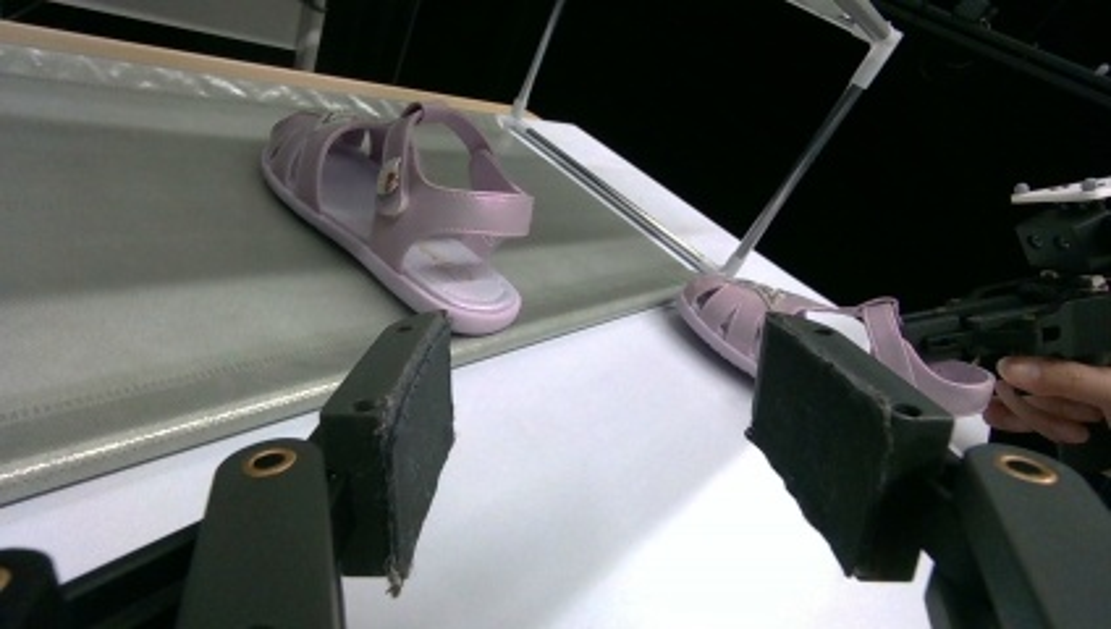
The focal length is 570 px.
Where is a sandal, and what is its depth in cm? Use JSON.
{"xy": [423, 229], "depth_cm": 22.5}
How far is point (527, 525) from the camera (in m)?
0.188
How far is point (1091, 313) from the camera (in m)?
0.280
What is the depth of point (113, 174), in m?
0.241
